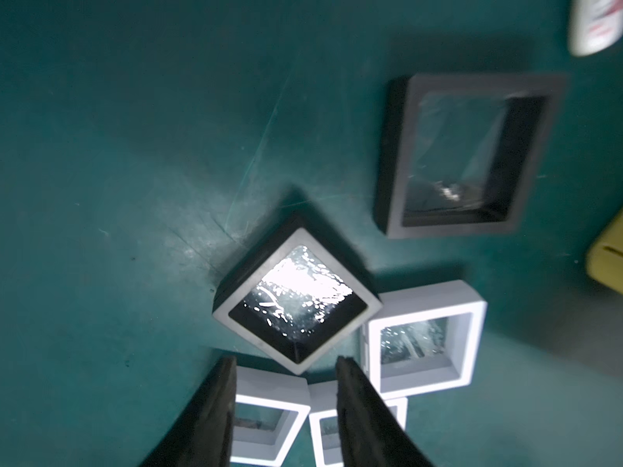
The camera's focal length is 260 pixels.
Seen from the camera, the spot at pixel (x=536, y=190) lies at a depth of 0.162 meters.
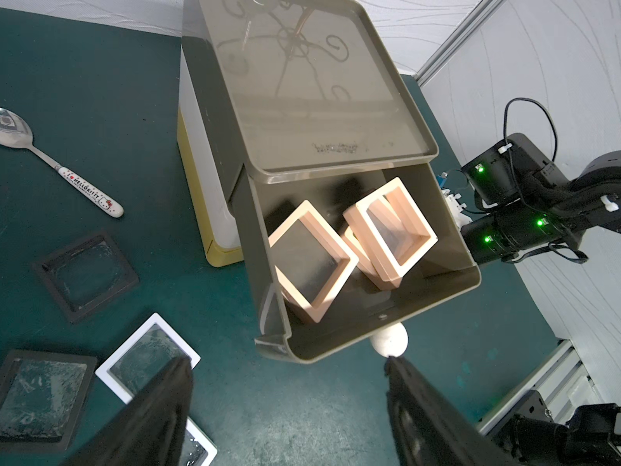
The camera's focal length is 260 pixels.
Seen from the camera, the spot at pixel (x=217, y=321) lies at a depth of 0.309 meters.
